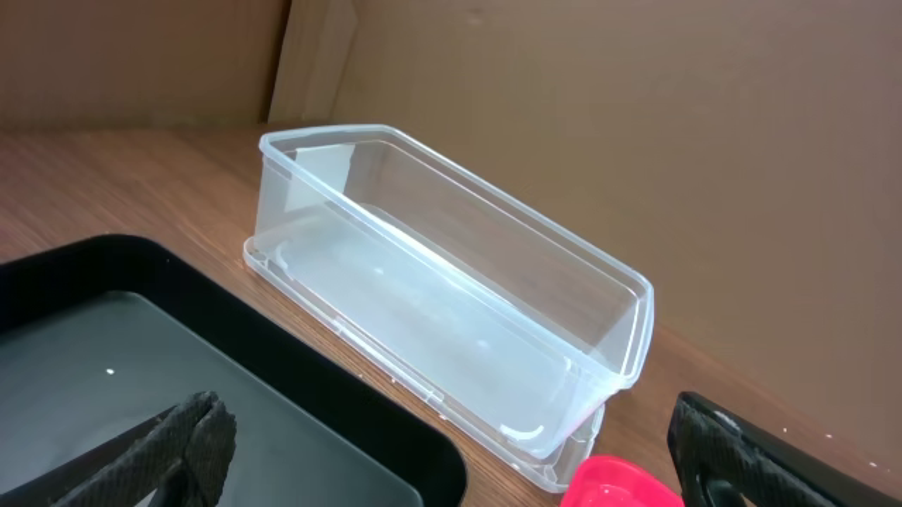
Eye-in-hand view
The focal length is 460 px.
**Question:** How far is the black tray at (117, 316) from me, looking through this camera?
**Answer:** 11.2 inches

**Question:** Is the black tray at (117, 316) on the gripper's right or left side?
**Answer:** left

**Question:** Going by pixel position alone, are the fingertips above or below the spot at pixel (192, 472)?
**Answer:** above

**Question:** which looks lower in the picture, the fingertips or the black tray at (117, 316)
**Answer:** the fingertips

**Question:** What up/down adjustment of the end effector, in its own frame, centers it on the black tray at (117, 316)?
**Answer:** 3.5 inches down

